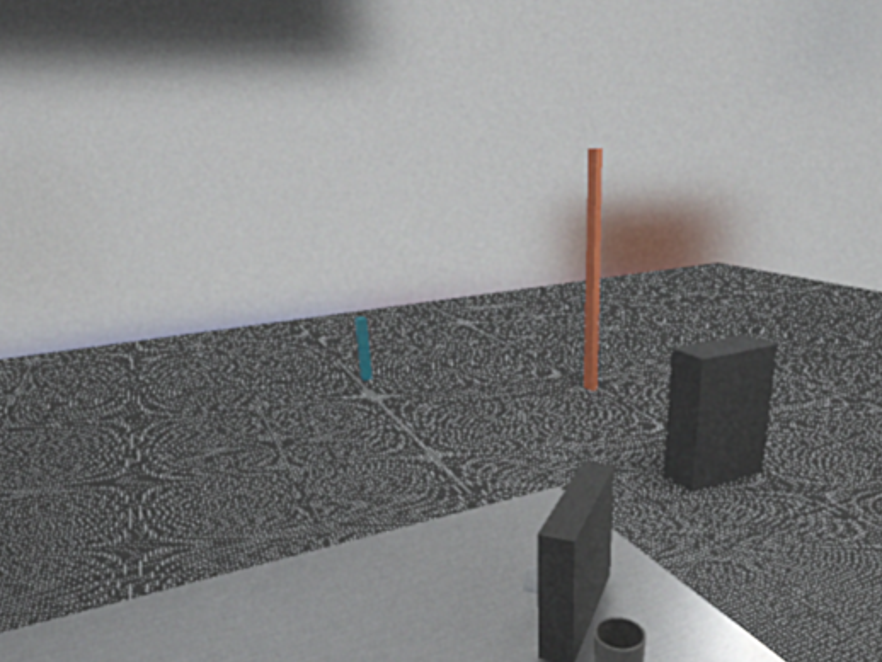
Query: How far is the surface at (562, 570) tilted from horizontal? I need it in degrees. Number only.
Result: 90
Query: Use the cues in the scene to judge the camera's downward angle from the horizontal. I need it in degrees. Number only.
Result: 14
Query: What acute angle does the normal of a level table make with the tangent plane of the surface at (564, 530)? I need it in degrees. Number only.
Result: 89
